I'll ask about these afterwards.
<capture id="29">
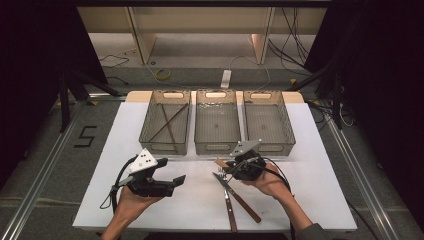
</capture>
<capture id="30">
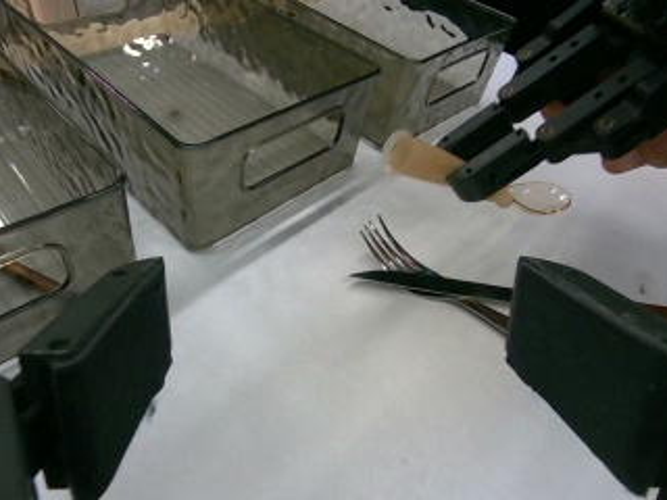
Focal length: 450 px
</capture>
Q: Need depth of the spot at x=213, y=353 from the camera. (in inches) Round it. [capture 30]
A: 9 in
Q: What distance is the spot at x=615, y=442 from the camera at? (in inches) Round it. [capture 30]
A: 3 in
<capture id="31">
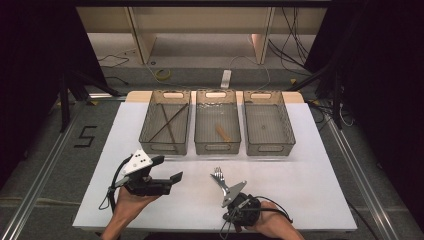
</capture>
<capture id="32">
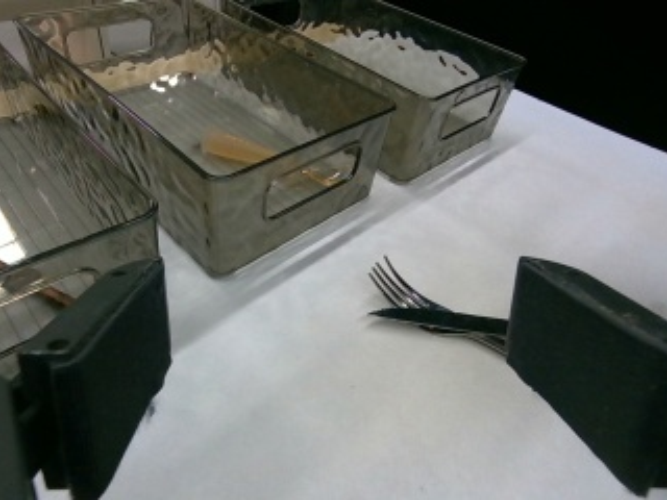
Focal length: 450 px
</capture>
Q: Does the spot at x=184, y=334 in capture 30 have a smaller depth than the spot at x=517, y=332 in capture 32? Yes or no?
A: No
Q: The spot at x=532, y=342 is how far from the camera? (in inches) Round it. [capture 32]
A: 4 in
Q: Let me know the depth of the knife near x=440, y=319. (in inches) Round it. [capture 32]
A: 11 in
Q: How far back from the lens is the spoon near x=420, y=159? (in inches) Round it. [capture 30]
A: 8 in
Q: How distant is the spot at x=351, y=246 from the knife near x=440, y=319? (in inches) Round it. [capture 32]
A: 3 in
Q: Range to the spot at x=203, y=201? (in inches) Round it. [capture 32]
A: 9 in
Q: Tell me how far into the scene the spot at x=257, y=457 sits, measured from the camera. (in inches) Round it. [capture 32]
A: 8 in
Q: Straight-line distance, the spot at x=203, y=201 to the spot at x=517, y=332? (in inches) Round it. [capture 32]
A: 7 in
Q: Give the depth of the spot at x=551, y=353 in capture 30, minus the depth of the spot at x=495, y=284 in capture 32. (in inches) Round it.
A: -9 in
